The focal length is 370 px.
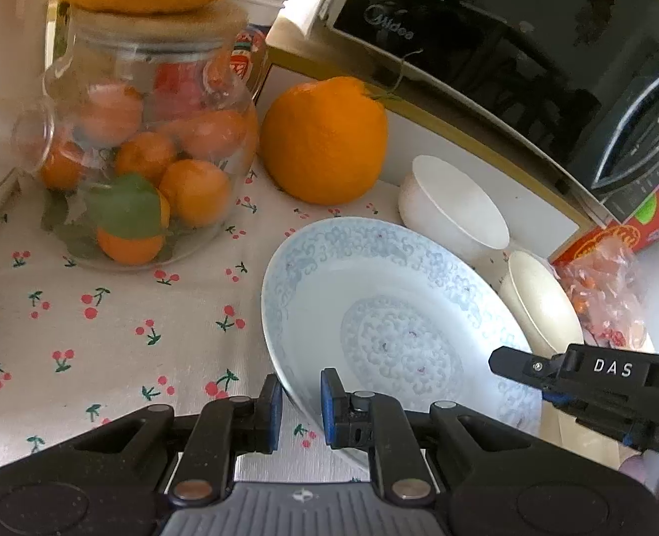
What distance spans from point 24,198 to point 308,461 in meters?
0.22

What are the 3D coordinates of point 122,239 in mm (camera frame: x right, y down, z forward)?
(-97, -15, 155)

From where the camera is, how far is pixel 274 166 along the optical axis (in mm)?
259

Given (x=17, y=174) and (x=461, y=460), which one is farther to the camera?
(x=17, y=174)

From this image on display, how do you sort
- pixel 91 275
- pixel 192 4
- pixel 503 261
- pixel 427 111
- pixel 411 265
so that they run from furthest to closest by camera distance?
pixel 503 261 > pixel 427 111 > pixel 411 265 > pixel 91 275 > pixel 192 4

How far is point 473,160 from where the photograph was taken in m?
0.37

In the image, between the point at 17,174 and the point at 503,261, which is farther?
the point at 503,261

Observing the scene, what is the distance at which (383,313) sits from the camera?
22.0cm

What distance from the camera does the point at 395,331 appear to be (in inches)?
8.50

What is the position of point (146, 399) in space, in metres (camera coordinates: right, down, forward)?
(-0.079, 0.057, 0.139)

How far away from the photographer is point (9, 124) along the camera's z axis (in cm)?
9.2

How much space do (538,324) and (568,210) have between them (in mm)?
211

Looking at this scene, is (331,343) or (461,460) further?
(331,343)

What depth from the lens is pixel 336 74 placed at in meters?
0.30

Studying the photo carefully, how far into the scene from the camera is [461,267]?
243mm

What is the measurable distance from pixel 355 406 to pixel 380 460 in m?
0.04

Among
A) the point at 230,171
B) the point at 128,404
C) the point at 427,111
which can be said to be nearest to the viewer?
the point at 128,404

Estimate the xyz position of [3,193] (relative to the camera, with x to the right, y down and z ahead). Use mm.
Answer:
(-178, -46, 142)

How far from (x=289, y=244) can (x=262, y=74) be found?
0.612 ft

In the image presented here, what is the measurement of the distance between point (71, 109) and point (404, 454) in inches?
6.52

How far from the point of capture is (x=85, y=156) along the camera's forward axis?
0.430 feet

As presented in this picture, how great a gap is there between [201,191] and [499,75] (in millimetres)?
253

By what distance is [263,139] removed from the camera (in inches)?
10.32
